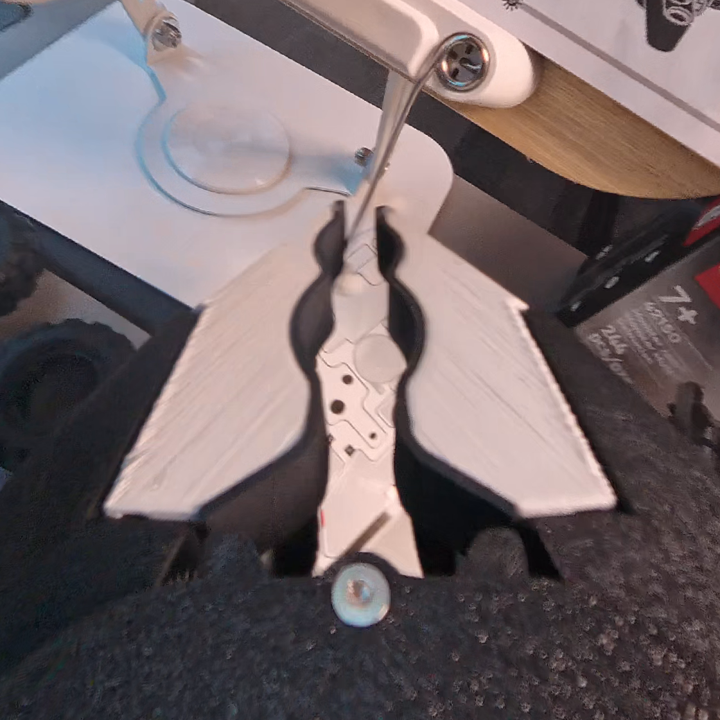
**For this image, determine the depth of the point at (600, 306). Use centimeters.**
21.3

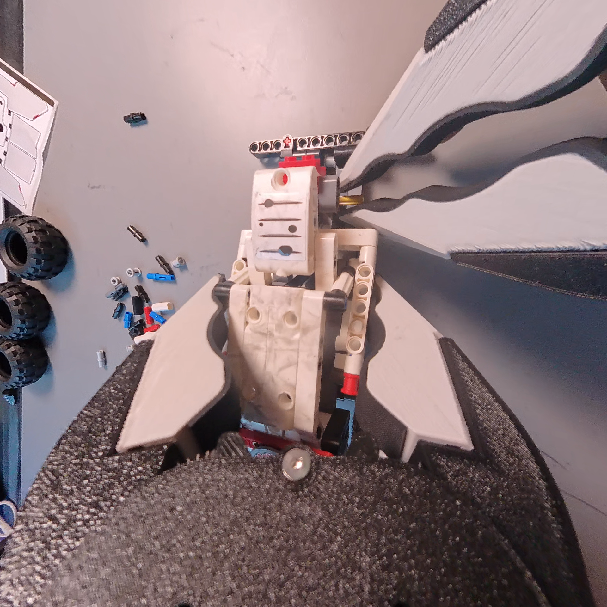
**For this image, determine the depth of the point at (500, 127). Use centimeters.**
13.3

